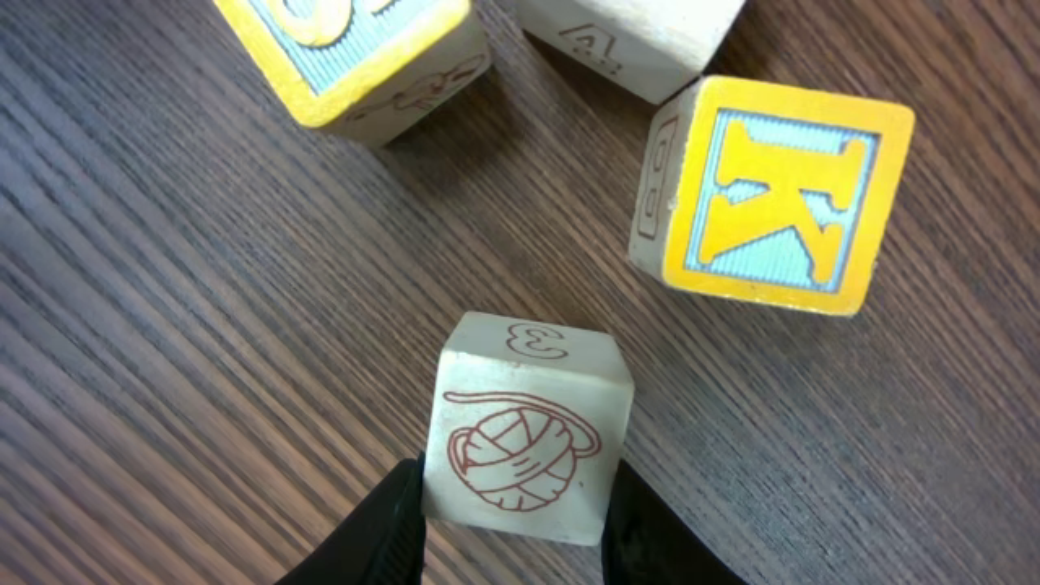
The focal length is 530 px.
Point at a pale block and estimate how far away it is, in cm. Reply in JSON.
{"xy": [532, 400], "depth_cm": 8.1}
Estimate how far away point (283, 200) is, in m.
0.107
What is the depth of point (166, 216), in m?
0.109
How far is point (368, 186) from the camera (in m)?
0.105
